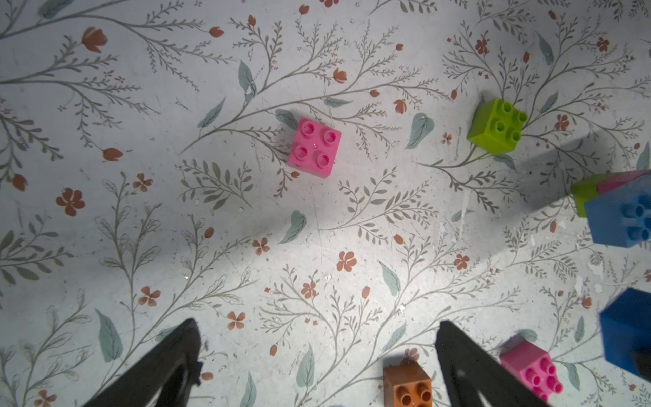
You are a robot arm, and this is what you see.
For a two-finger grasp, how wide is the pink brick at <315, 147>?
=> Close to 31 mm.
